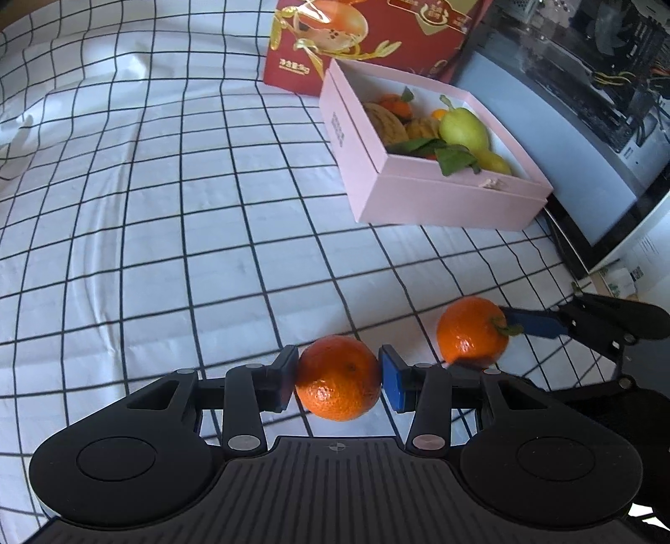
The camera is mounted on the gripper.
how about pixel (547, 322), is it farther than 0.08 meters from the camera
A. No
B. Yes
B. Yes
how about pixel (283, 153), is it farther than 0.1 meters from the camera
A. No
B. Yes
B. Yes
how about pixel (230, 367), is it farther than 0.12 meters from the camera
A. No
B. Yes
B. Yes
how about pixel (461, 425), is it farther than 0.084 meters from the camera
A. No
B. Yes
B. Yes
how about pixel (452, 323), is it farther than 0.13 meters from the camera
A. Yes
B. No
A. Yes
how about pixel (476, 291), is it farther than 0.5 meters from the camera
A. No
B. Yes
A. No
